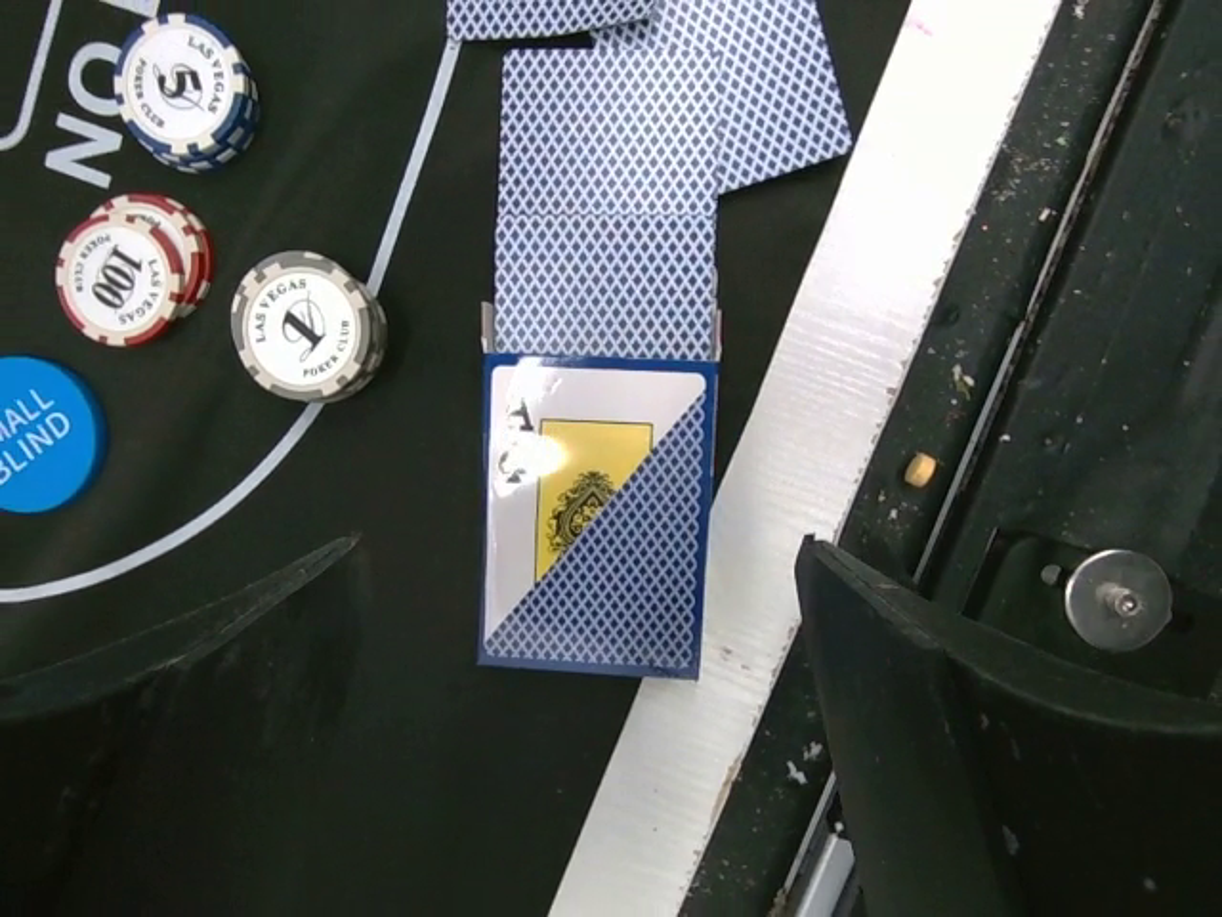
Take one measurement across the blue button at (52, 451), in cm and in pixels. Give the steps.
Real span: about 4.7 cm
Endpoints: (52, 363), (52, 509)
Span in the image = 509 - 363 = 146 px
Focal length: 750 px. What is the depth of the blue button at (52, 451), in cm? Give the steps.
Depth = focal length * real span / span in the image = 750 * 4.7 / 146 = 24.1 cm
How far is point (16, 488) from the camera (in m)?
0.239
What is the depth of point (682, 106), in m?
0.214
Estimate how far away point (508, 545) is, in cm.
21.3
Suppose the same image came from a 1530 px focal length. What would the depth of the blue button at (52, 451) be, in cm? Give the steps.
Depth = focal length * real span / span in the image = 1530 * 4.7 / 146 = 49.3 cm
